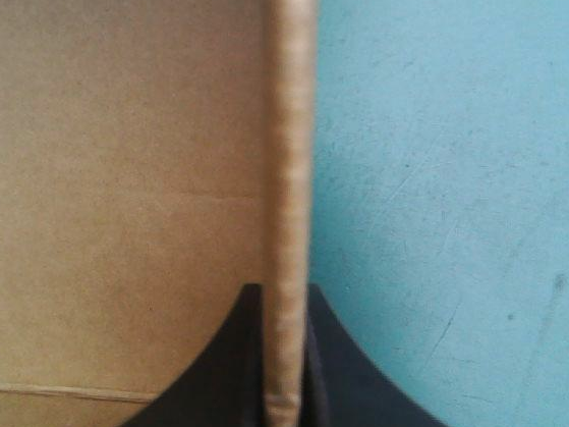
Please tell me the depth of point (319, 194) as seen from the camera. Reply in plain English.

Depth: 353 mm.

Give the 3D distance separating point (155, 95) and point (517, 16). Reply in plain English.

Around 301 mm, point to point.

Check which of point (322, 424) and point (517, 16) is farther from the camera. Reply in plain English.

Point (517, 16), by depth.

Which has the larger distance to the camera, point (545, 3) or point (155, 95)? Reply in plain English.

Point (545, 3) is deeper.

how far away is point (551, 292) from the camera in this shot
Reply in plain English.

327 mm or so.

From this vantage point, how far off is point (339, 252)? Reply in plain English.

Approximately 346 mm.

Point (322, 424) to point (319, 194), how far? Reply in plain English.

The distance is about 286 mm.

